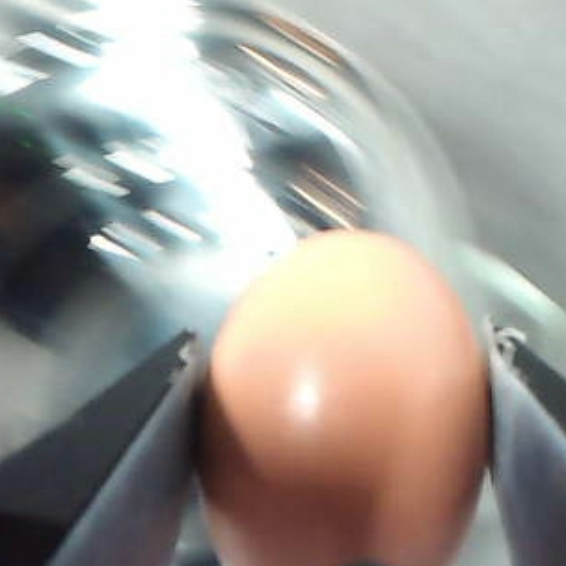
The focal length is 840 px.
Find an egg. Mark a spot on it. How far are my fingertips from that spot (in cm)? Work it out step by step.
Where the fingertips would meet: pixel (353, 350), depth: about 13.4 cm
Egg: pixel (345, 414), depth: about 10.3 cm
Forward = object depth - fingertip depth = 10.3 - 13.4 = -3.1 cm
Right of the fingertips: about -0.1 cm
Down from the fingertips: about 0.2 cm
Straight-line distance = sqrt(forward^2 + right^2 + down^2) = sqrt((-3.1)^2 + (-0.1)^2 + 0.2^2) = 3.1 cm
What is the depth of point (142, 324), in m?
0.368
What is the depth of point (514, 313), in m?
0.260
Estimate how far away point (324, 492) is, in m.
0.101
